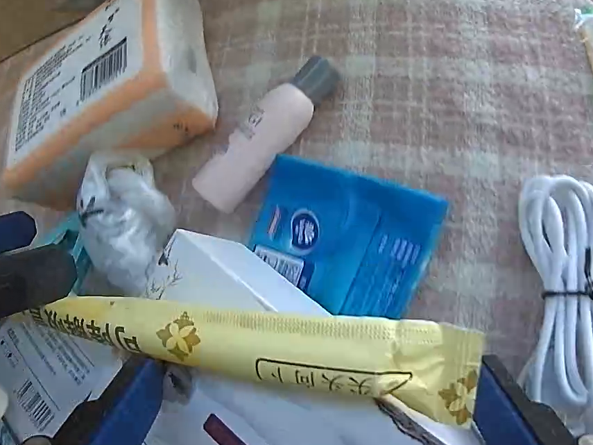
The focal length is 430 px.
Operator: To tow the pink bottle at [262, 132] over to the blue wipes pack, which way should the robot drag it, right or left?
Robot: Right
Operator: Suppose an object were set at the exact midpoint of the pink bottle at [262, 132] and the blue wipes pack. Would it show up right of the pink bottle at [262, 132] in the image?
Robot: Yes
